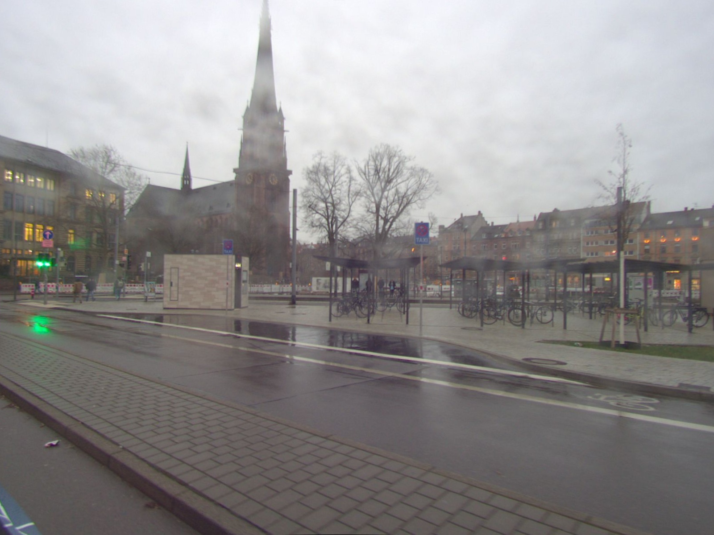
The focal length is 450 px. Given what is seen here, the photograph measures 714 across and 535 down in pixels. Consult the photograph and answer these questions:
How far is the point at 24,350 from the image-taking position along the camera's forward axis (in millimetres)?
8309

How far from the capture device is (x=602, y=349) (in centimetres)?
1148

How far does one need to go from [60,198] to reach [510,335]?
84.6 meters

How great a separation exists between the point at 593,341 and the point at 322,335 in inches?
318

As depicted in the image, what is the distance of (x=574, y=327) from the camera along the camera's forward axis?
57.8 ft

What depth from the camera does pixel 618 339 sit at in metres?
14.4

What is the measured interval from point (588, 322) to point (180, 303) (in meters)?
19.3

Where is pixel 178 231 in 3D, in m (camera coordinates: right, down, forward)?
(-29.26, -5.69, 71.96)

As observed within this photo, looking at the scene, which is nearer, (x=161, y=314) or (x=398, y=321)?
(x=398, y=321)

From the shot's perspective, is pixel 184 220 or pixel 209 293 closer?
pixel 209 293

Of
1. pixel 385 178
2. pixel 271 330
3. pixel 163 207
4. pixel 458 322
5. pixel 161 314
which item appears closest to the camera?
pixel 271 330

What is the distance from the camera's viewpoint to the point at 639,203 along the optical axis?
12.1 meters

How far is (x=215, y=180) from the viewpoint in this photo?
61.1ft

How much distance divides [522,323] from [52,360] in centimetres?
1637

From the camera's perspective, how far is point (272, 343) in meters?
11.6

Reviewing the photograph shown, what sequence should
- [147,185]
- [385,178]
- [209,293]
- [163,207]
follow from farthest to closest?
[163,207], [147,185], [385,178], [209,293]

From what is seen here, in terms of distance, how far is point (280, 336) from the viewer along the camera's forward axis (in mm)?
12900

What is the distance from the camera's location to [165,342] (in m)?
22.5

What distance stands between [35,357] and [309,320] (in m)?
11.5

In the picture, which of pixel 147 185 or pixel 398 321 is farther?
pixel 147 185

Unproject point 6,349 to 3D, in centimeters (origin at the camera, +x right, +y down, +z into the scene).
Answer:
(-683, 155, 841)

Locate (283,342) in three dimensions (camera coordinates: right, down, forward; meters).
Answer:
(-1.91, 1.89, 11.47)

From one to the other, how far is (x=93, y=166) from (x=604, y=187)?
2759 inches
